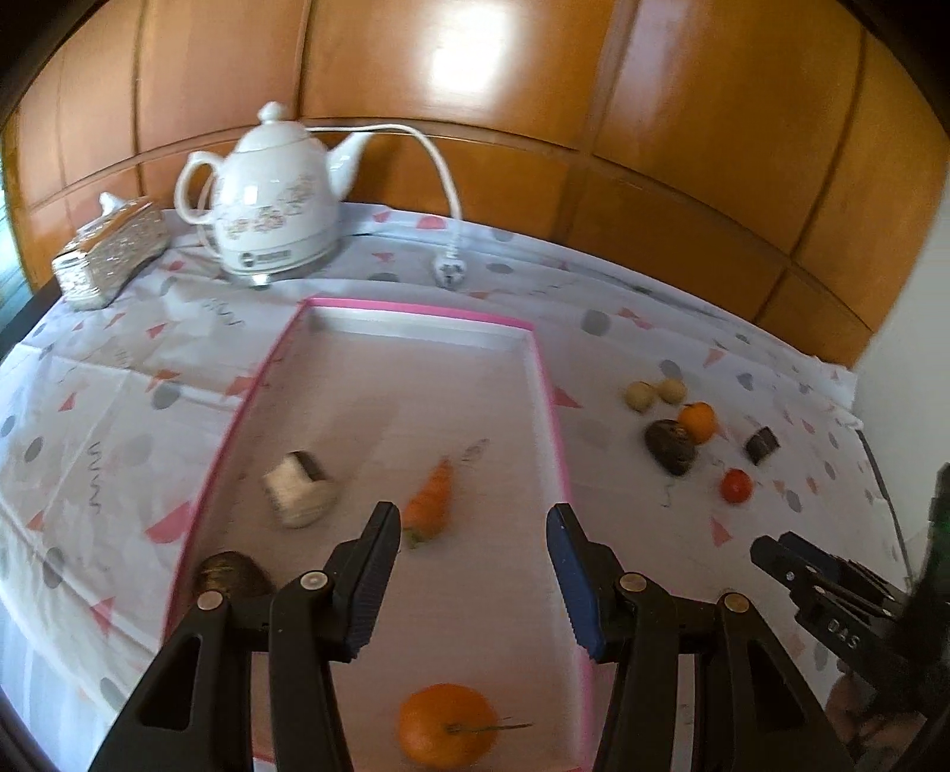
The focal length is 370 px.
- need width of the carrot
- about 20mm
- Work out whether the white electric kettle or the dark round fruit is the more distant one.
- the white electric kettle
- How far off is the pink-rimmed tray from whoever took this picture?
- about 234mm
